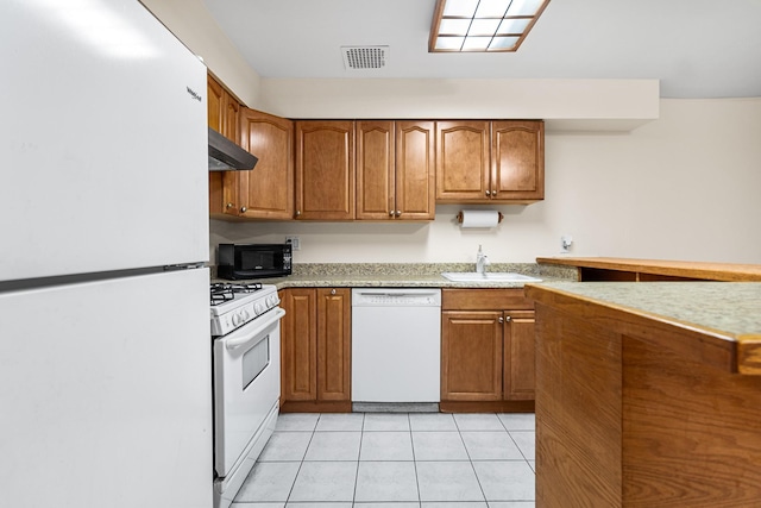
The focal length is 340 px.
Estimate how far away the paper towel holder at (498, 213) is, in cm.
279.9
